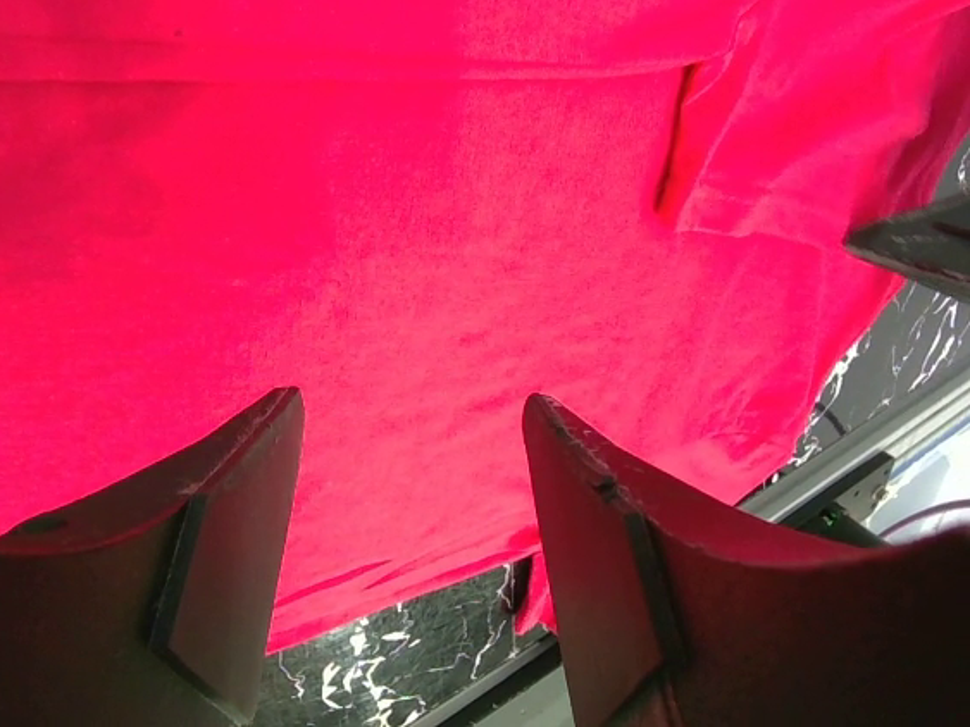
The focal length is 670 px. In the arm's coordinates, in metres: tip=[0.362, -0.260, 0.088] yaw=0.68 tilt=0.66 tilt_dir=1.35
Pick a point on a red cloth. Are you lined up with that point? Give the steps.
Red cloth: at (209, 154)
Going straight down, the gripper lands at: (289, 287)
Error right in the image: about -0.019 m
Error up in the image: about 0.043 m
Image right, in the arm's axes = (cos(yaw), sin(yaw)) = (cos(0.68), sin(0.68)) = (0.778, 0.629)
Image up, in the arm's axes = (-sin(yaw), cos(yaw)) = (-0.629, 0.778)
Move = error right * image right + error up * image up = -0.019 * (0.778, 0.629) + 0.043 * (-0.629, 0.778) = (-0.042, 0.022) m
Target = tip + move = (0.362, -0.260) + (-0.042, 0.022) = (0.320, -0.238) m
Length of the move = sqrt((-0.042)^2 + 0.022^2) = 0.047 m
Lined up (within 0.02 m)? 0.047 >= 0.02, so no
